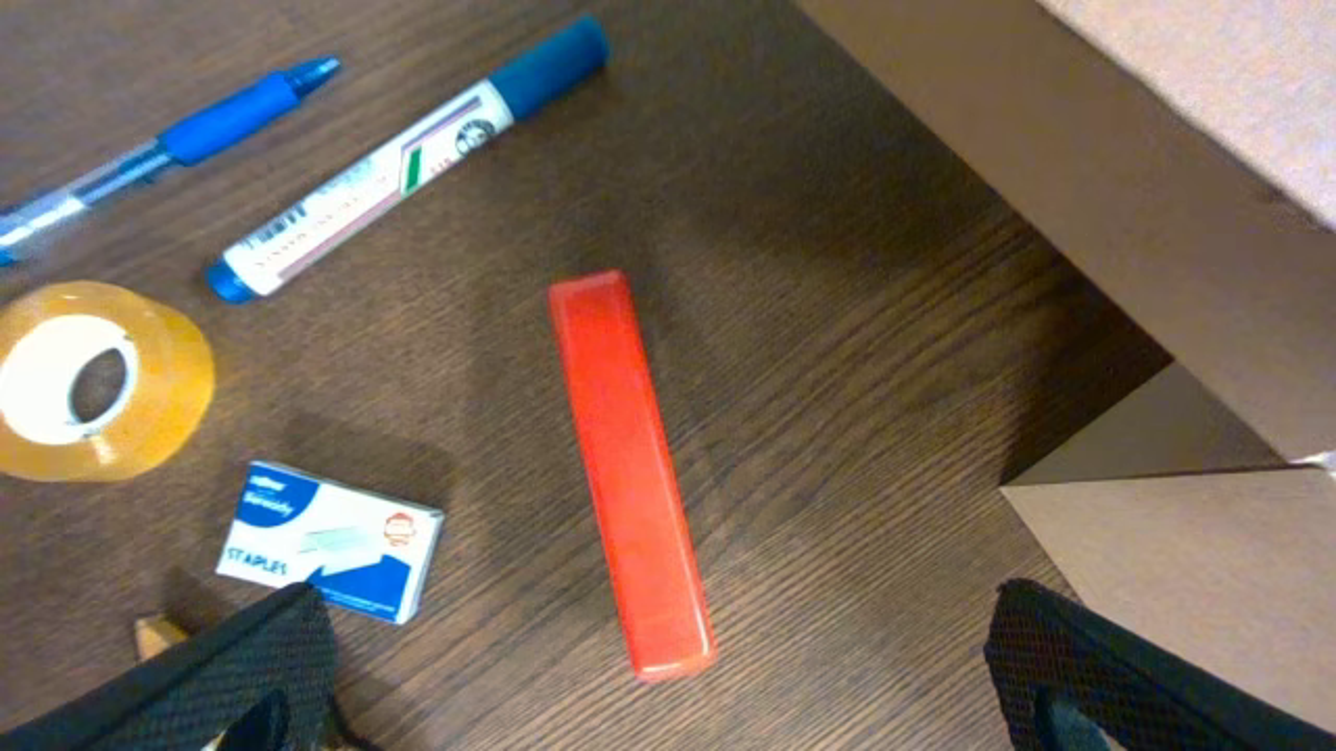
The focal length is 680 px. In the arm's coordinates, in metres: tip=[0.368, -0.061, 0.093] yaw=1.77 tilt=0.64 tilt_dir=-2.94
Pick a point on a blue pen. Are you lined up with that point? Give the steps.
Blue pen: pixel (289, 243)
Spot straight below the gripper: (664, 573)
Error right in the image ≈ -0.110 m
Error up in the image ≈ 0.088 m
Image right, in the arm's axes = (cos(yaw), sin(yaw)) = (cos(1.77), sin(1.77)) = (-0.198, 0.980)
Image up, in the arm's axes = (-sin(yaw), cos(yaw)) = (-0.980, -0.198)
Move = error right × image right + error up × image up = -0.110 × (-0.198, 0.980) + 0.088 × (-0.980, -0.198) = (-0.064, -0.125) m
Goal = tip + move = (0.368, -0.061) + (-0.064, -0.125) = (0.304, -0.186) m
Length of the move = √((-0.064)² + (-0.125)²) = 0.140 m
Lined up (within 0.02 m)? 0.140 ≥ 0.02, so no
